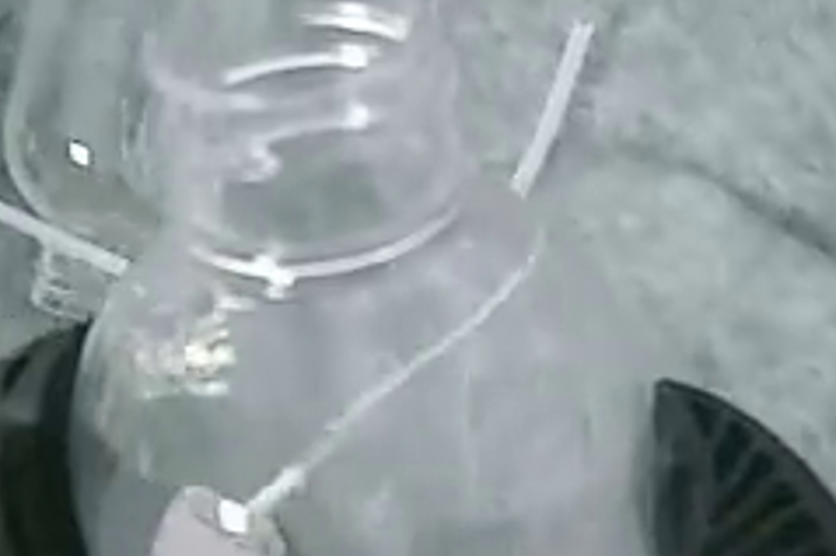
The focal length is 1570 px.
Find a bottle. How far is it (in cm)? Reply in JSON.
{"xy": [365, 410], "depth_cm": 12.3}
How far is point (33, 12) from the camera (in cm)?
31.1
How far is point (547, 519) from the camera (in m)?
0.124
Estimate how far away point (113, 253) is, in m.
0.304
